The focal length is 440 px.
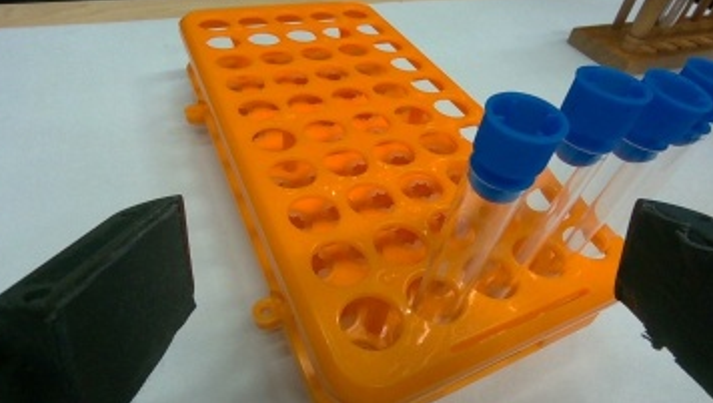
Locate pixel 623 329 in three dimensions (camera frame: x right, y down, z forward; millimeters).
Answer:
(119, 57, 191)

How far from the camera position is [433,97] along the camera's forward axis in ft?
0.718

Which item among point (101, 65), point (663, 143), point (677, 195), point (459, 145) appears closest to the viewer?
point (663, 143)

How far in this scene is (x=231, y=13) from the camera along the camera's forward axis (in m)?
0.262

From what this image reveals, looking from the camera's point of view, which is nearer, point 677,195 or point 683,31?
point 677,195

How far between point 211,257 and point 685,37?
484mm

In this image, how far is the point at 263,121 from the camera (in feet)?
0.624

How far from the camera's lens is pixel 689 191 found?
0.268 meters

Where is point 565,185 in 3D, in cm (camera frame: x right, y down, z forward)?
(5.4, -0.4, 11.0)

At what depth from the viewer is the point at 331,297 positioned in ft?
0.429

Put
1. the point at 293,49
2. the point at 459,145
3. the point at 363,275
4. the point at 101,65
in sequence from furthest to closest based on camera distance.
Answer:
the point at 101,65 > the point at 293,49 > the point at 459,145 > the point at 363,275

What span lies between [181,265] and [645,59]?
0.426 meters

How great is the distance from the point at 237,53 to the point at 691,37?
445 millimetres

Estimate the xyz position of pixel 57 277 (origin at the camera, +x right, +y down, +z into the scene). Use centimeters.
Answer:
(-4.2, 1.1, 6.1)

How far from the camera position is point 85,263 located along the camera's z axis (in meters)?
0.064

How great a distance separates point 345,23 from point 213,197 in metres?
0.138

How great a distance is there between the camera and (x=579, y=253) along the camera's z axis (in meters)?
0.154

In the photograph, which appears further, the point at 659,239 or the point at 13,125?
the point at 13,125

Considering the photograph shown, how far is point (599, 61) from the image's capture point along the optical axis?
1.256 ft

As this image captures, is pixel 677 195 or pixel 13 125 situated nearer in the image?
pixel 13 125

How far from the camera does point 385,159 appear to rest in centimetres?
18.6

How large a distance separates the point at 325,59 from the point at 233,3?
248 mm

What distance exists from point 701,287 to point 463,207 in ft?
0.152
